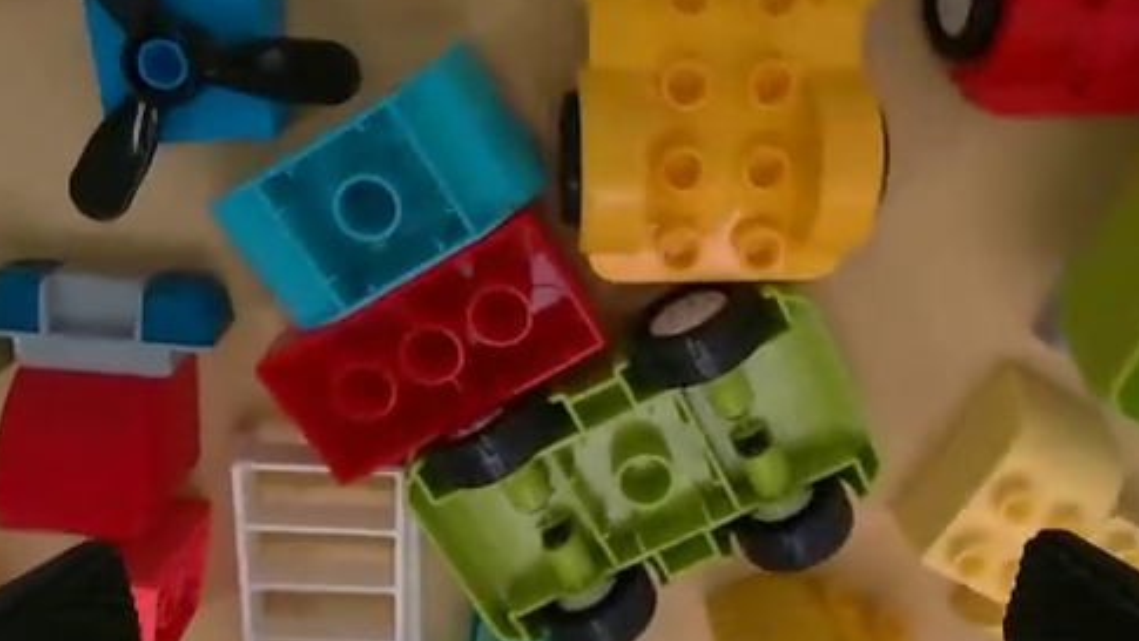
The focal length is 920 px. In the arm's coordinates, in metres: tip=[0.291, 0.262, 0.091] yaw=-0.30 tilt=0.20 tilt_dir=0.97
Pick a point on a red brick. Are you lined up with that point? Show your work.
Red brick: at (430, 348)
Spot straight below the gripper: (546, 309)
Error right in the image ≈ -0.023 m
Error up in the image ≈ -0.007 m
Image right, in the arm's axes = (cos(yaw), sin(yaw)) = (cos(-0.30), sin(-0.30)) = (0.955, -0.296)
Image up, in the arm's axes = (-sin(yaw), cos(yaw)) = (0.296, 0.955)
Move = error right * image right + error up * image up = -0.023 * (0.955, -0.296) + (-0.007) * (0.296, 0.955) = (-0.024, 0.000) m
Target = tip + move = (0.291, 0.262) + (-0.024, 0.000) = (0.267, 0.262) m
Distance to move = sqrt((-0.024)^2 + 0.000^2) = 0.024 m
Lined up (within 0.02 m)? 0.024 >= 0.02, so no
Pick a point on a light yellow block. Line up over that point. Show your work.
Light yellow block: at (1022, 484)
Spot straight below the gripper: (546, 309)
Error right in the image ≈ 0.110 m
Error up in the image ≈ -0.048 m
Image right, in the arm's axes = (cos(yaw), sin(yaw)) = (cos(-0.30), sin(-0.30)) = (0.955, -0.296)
Image up, in the arm's axes = (-sin(yaw), cos(yaw)) = (0.296, 0.955)
Move = error right * image right + error up * image up = 0.110 * (0.955, -0.296) + (-0.048) * (0.296, 0.955) = (0.091, -0.078) m
Target = tip + move = (0.291, 0.262) + (0.091, -0.078) = (0.382, 0.184) m
Distance to move = sqrt(0.091^2 + (-0.078)^2) = 0.120 m
Lined up to begin with (within 0.02 m)? 0.120 >= 0.02, so no
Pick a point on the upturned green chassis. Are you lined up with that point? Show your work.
Upturned green chassis: at (644, 480)
Spot straight below the gripper: (546, 309)
Error right in the image ≈ 0.021 m
Error up in the image ≈ -0.042 m
Image right, in the arm's axes = (cos(yaw), sin(yaw)) = (cos(-0.30), sin(-0.30)) = (0.955, -0.296)
Image up, in the arm's axes = (-sin(yaw), cos(yaw)) = (0.296, 0.955)
Move = error right * image right + error up * image up = 0.021 * (0.955, -0.296) + (-0.042) * (0.296, 0.955) = (0.008, -0.046) m
Target = tip + move = (0.291, 0.262) + (0.008, -0.046) = (0.299, 0.216) m
Distance to move = sqrt(0.008^2 + (-0.046)^2) = 0.047 m
Lined up (within 0.02 m)? 0.047 >= 0.02, so no
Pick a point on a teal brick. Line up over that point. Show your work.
Teal brick: at (376, 186)
Spot straight below the gripper: (546, 309)
Error right in the image ≈ -0.032 m
Error up in the image ≈ 0.026 m
Image right, in the arm's axes = (cos(yaw), sin(yaw)) = (cos(-0.30), sin(-0.30)) = (0.955, -0.296)
Image up, in the arm's axes = (-sin(yaw), cos(yaw)) = (0.296, 0.955)
Move = error right * image right + error up * image up = -0.032 * (0.955, -0.296) + 0.026 * (0.296, 0.955) = (-0.023, 0.034) m
Target = tip + move = (0.291, 0.262) + (-0.023, 0.034) = (0.268, 0.296) m
Distance to move = sqrt((-0.023)^2 + 0.034^2) = 0.041 m
Lined up to begin with (within 0.02 m)? 0.041 >= 0.02, so no
